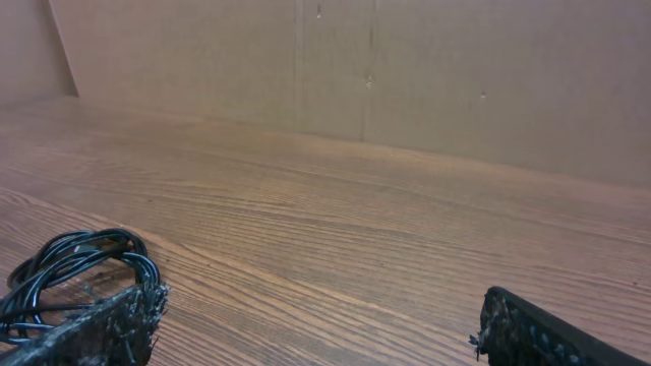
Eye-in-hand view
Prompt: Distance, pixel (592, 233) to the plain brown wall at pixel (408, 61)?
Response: 36.0 cm.

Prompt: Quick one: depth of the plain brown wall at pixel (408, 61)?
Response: 55.7 cm.

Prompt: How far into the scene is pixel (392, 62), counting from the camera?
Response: 56.7 cm.

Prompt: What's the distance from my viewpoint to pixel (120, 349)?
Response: 7.8 cm.

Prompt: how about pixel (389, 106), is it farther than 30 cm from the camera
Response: Yes.

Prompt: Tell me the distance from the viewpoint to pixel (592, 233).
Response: 40.1 cm.

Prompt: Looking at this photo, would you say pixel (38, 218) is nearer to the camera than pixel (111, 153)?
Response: Yes.

